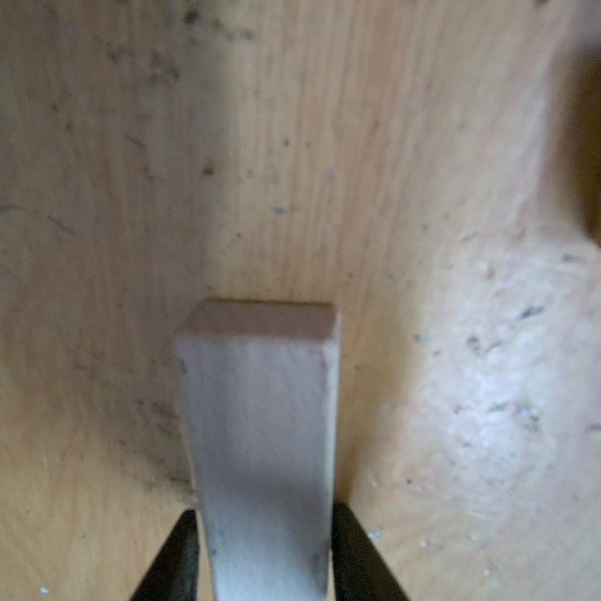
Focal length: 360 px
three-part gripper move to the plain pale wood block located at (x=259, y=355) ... Right: 0.0 in, up: 2.2 in, back: 0.4 in
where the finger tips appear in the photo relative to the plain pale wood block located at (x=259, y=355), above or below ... Below
